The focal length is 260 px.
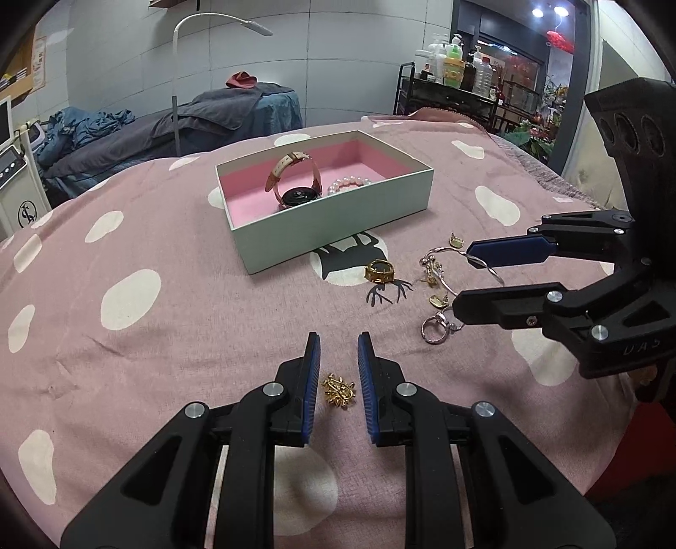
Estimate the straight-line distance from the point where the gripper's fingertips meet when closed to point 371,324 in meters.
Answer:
0.04

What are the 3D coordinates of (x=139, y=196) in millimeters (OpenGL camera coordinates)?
(-298, 115, -295)

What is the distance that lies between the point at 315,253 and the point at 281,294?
0.05 m

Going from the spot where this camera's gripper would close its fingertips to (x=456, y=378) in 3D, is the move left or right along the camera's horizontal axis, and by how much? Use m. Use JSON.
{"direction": "right", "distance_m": 0.072}

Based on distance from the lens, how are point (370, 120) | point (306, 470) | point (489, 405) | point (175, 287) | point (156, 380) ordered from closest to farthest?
point (489, 405) < point (306, 470) < point (156, 380) < point (175, 287) < point (370, 120)

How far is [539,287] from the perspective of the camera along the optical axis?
83 millimetres

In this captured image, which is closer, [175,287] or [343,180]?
[175,287]

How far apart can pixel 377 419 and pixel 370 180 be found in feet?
0.90

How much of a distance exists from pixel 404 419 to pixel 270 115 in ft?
3.15

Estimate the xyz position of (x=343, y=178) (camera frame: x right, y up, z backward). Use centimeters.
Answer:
(0.8, 11.4, -30.1)

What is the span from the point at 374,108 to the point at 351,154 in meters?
1.12

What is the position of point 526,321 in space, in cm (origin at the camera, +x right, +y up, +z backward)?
(7.7, -2.0, -8.4)

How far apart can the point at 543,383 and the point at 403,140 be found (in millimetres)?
413

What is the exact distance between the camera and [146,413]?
10.6cm

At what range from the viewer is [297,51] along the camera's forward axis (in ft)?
3.21

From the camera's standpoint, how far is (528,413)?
10.7 cm

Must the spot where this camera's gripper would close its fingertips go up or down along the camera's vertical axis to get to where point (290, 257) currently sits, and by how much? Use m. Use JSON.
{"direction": "up", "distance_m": 0.047}

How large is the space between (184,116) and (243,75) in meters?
0.27

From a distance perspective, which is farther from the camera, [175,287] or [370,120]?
[370,120]

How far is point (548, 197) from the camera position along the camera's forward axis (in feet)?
0.97

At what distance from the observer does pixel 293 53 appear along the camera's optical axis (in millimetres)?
986

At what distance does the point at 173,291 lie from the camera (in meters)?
0.18

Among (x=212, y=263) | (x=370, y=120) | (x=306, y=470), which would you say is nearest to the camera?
(x=306, y=470)

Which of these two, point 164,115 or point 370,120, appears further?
point 164,115

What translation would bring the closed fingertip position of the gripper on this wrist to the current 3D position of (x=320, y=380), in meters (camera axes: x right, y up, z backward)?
(-0.010, -0.027, -0.009)

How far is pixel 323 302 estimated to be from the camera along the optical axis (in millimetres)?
187

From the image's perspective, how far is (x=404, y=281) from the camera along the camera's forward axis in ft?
0.65
